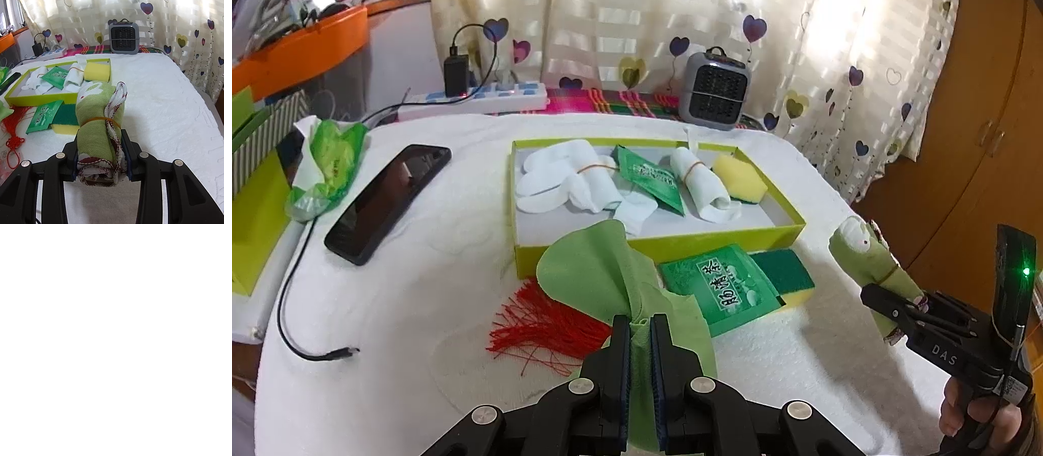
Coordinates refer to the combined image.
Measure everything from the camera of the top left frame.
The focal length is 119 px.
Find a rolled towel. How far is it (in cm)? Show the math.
Pixel: (99, 112)
Edge pixels: (76, 134), (121, 133)
Size in pixels = sqrt((121 - 76)^2 + (134 - 133)^2) = 45 px
Real size ≈ 3.8 cm
Depth = focal length * real size / size in pixels = 119 * 3.8 / 45 = 10.0 cm
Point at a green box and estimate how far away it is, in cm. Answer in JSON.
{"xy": [40, 99], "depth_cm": 23.2}
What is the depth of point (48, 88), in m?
0.28
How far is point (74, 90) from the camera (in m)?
0.27
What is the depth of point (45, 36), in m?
0.50
